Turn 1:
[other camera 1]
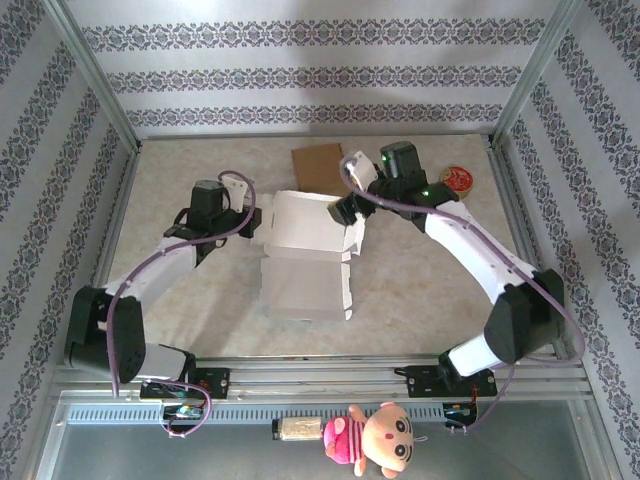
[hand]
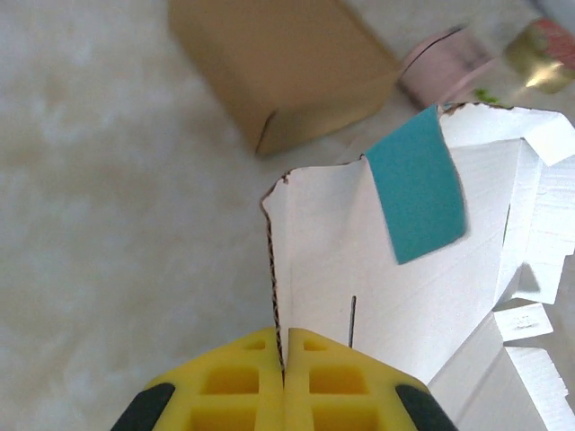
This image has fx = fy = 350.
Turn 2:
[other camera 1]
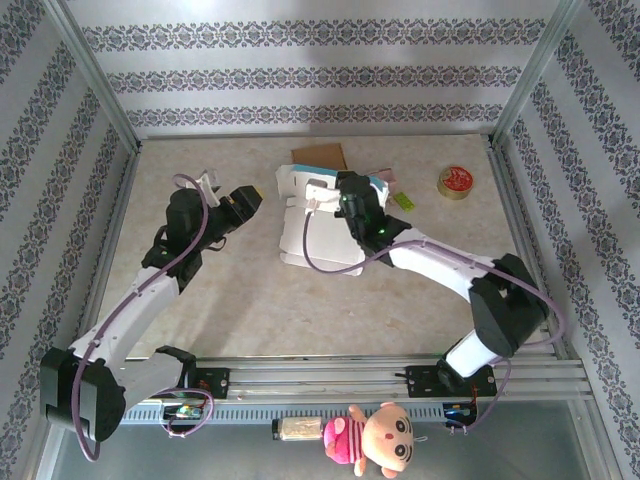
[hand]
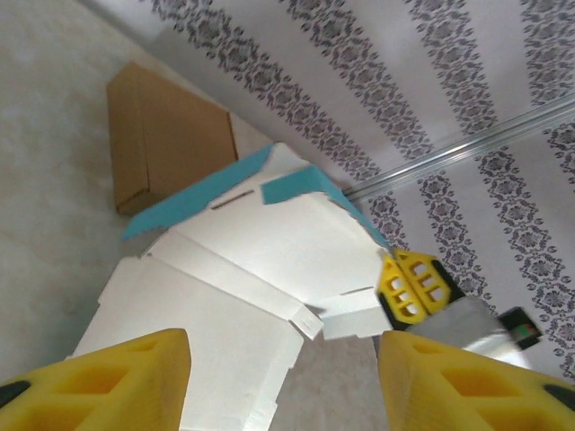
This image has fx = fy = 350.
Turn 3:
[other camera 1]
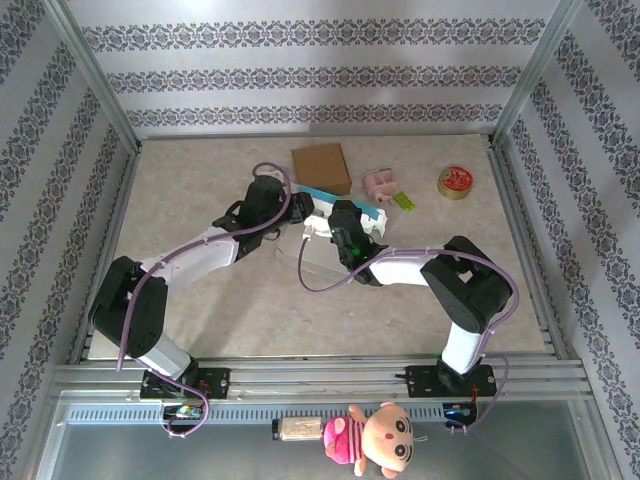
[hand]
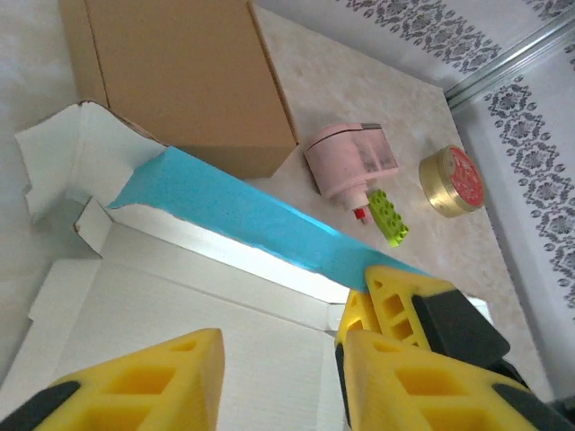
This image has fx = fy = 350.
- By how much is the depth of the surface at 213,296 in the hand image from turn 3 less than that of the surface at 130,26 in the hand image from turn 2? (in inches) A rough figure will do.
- 8 inches.
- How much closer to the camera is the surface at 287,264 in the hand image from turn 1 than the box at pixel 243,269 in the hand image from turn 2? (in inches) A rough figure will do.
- 9 inches.
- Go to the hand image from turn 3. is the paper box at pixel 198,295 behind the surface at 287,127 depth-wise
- No.
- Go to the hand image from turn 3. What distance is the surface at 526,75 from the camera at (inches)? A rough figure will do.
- ~24 inches.
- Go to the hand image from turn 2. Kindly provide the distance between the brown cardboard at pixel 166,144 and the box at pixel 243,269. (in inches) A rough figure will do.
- ~6 inches.
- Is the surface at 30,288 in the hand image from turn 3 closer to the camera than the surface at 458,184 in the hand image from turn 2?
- Yes.
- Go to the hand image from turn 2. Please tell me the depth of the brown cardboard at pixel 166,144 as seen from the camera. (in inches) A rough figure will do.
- ~15 inches.
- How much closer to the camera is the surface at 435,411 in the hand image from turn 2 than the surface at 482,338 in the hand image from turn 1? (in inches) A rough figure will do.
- 7 inches.
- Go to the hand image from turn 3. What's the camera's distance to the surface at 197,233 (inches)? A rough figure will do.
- ~10 inches.
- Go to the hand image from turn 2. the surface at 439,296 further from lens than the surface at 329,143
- No.
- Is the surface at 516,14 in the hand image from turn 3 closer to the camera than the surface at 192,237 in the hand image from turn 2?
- No.
